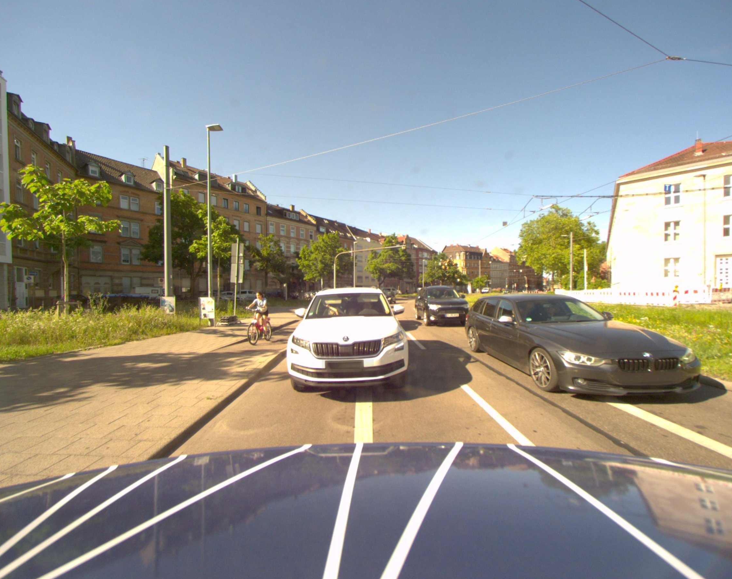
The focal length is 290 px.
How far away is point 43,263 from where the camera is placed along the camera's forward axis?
2779cm

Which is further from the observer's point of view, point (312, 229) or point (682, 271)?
point (312, 229)

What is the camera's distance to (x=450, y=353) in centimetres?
762

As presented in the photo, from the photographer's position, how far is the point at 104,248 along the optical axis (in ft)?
121

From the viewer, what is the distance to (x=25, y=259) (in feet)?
82.7

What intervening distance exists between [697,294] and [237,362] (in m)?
27.4

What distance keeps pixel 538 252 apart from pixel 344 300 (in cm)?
5860

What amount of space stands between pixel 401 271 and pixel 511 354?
55244mm

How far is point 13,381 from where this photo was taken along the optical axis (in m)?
5.03

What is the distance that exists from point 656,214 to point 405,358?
38.7 meters

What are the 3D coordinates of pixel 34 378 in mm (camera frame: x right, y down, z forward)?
(-6049, 1628, 5233)

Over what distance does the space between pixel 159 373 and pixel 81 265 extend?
42530 millimetres

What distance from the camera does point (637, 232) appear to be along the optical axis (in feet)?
100

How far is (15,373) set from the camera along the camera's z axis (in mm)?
5503

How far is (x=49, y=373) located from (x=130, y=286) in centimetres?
4220

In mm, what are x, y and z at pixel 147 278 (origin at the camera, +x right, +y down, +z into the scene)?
(-30491, -1481, 40526)

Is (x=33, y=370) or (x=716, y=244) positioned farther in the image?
(x=716, y=244)

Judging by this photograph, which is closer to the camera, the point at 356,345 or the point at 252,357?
the point at 356,345

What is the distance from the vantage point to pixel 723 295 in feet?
62.8

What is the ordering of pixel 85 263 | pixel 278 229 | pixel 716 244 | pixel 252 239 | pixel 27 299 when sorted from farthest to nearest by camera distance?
pixel 278 229
pixel 252 239
pixel 85 263
pixel 716 244
pixel 27 299

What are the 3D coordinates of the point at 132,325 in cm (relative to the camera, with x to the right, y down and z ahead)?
(-765, 118, 949)

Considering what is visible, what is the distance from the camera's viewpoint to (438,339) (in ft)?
32.3

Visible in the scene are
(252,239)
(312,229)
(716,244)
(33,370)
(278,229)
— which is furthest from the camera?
(312,229)
